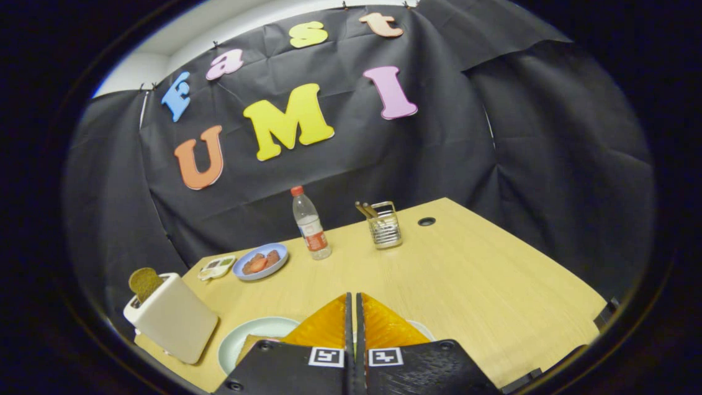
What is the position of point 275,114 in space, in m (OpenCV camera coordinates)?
(-0.335, -0.417, 0.760)

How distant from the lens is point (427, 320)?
0.758 feet

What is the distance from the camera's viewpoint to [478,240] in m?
0.396

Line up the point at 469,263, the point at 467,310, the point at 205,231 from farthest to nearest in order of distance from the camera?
the point at 205,231 > the point at 469,263 > the point at 467,310

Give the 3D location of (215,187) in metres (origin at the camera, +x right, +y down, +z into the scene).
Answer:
(-0.640, -0.059, 0.783)

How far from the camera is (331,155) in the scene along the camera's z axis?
81.4 centimetres

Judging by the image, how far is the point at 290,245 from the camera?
73.4cm

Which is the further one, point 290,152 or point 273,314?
point 290,152

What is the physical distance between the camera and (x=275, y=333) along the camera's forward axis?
0.816ft

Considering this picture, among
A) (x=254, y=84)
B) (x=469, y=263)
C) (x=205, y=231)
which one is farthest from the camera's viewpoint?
(x=205, y=231)

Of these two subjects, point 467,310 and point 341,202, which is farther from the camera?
point 341,202

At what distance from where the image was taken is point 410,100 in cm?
75.3

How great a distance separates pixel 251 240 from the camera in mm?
845

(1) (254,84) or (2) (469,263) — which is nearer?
(2) (469,263)

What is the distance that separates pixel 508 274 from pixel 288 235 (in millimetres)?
839

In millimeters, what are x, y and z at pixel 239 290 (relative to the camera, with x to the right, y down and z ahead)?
(-325, 300, 446)

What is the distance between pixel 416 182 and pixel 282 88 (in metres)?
0.785

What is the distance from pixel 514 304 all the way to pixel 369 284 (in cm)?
29.0

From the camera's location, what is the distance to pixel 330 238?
70.3 centimetres

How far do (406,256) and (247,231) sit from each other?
73.5 centimetres

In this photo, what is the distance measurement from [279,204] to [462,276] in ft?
2.478

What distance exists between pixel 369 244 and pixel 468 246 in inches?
11.16

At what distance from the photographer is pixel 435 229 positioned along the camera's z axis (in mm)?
533
